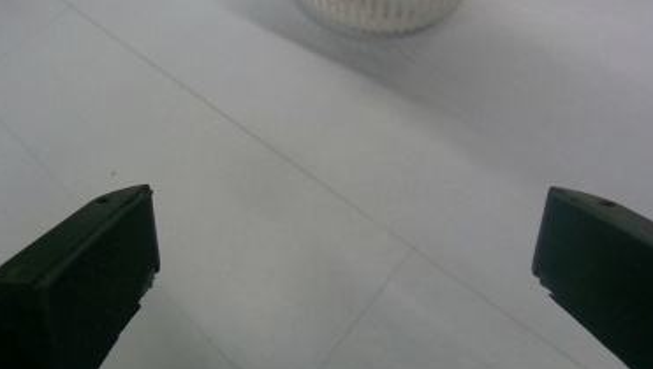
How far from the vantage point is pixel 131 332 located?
17.3 cm

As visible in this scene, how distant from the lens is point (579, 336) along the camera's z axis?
16.1 centimetres

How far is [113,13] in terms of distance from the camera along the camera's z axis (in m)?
0.274

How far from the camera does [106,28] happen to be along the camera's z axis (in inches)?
10.50

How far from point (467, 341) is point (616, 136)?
131 millimetres

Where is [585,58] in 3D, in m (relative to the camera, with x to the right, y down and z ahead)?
(0.146, -0.071, 0.221)

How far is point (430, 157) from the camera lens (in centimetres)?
20.0

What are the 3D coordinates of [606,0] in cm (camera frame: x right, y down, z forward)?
(17.0, -11.2, 23.8)

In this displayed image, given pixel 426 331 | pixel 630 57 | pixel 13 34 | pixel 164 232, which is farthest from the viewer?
pixel 13 34

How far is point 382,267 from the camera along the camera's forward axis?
178mm

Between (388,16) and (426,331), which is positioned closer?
(426,331)

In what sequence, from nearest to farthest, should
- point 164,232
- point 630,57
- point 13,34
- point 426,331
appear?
point 426,331 < point 164,232 < point 630,57 < point 13,34

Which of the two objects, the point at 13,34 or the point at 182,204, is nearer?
the point at 182,204

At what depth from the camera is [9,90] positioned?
0.810 feet

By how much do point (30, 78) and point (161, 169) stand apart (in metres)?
0.134

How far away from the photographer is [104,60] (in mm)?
252

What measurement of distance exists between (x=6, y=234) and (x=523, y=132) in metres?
0.284

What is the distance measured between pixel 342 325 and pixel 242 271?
5.3 cm

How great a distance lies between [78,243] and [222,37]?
220 mm

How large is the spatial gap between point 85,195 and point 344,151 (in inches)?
5.75

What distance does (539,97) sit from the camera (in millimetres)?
212

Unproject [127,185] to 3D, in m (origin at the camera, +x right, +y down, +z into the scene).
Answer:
(-0.111, 0.000, 0.207)
